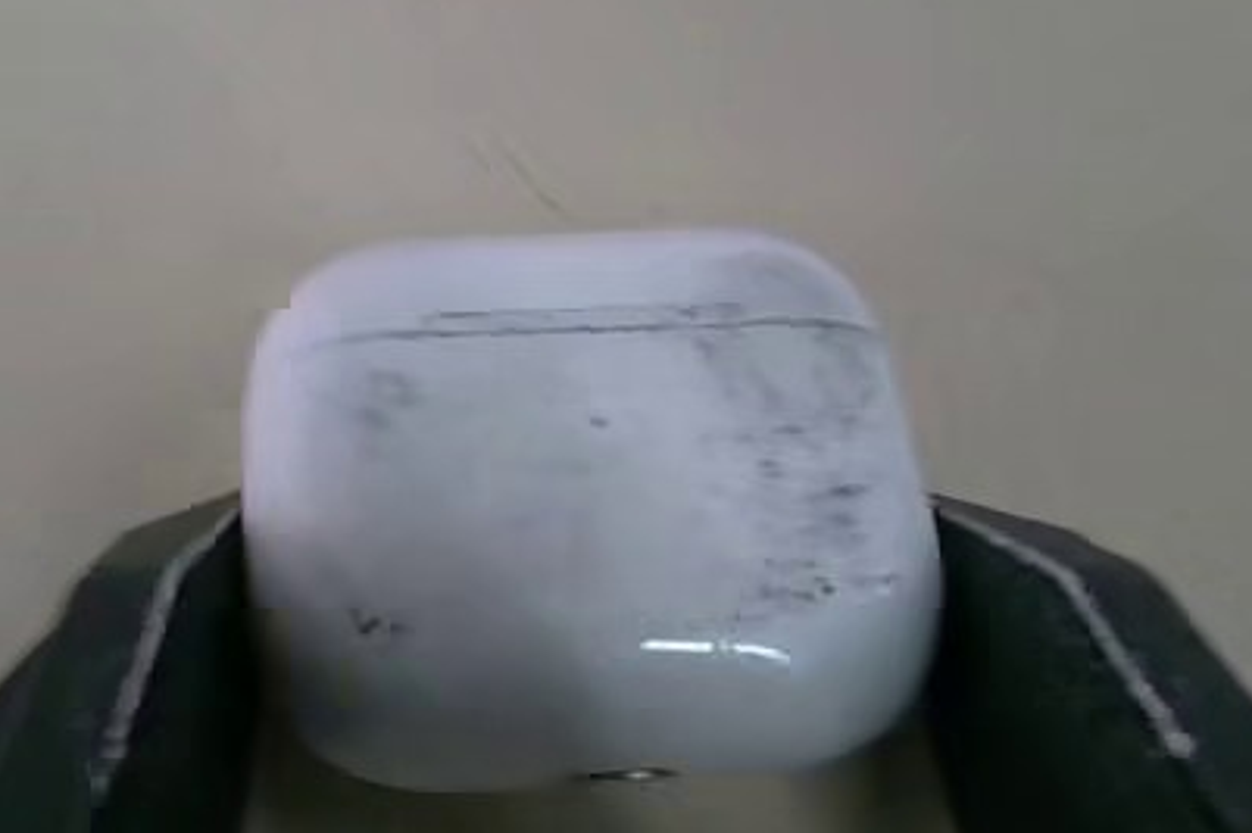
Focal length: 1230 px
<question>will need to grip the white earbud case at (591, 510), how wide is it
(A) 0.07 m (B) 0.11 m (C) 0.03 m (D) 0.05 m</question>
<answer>D</answer>
